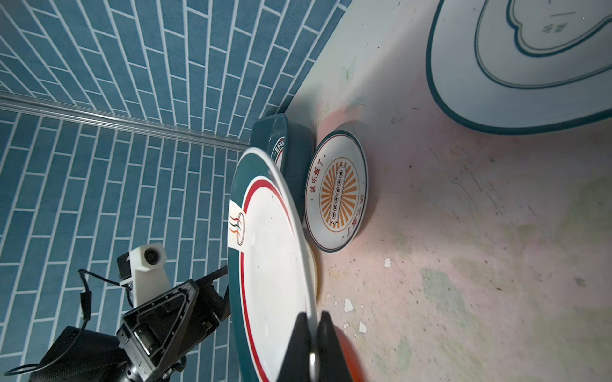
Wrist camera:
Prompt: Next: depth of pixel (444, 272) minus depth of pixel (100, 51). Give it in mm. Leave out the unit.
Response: -272

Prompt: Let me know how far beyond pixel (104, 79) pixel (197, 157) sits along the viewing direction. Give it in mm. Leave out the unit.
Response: 240

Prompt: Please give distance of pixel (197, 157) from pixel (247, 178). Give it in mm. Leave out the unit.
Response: 711

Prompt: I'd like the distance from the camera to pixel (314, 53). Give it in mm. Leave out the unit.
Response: 496

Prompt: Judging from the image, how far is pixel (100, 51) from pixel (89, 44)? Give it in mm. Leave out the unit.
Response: 18

